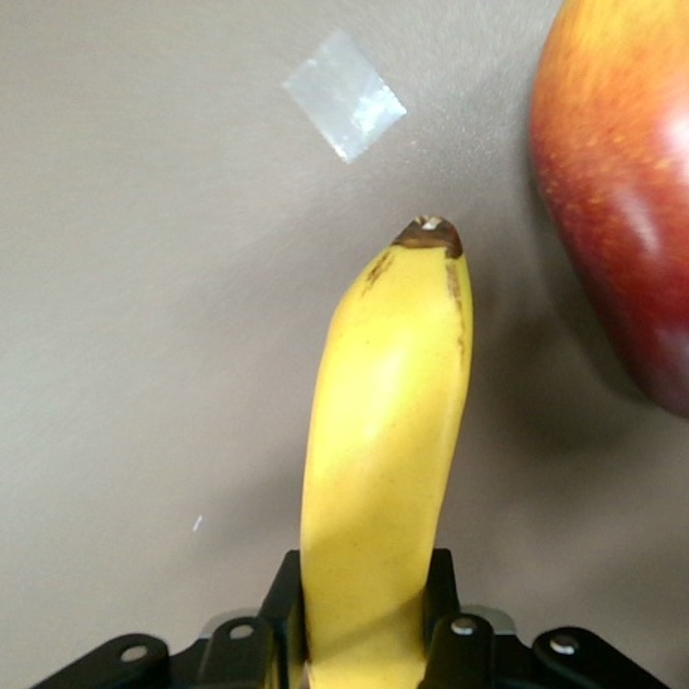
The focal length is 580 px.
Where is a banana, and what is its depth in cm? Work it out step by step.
Location: (395, 362)
Opposite edges: (306, 456), (447, 477)
Size in the image = √((447 - 306)² + (477 - 456)²) = 143 px
Actual size ≈ 3.2 cm
Depth = focal length × actual size / size in the image = 580 × 3.2 / 143 = 13.0 cm
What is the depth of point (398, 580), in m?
0.133
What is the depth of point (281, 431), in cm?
20.8
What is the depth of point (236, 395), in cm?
20.5
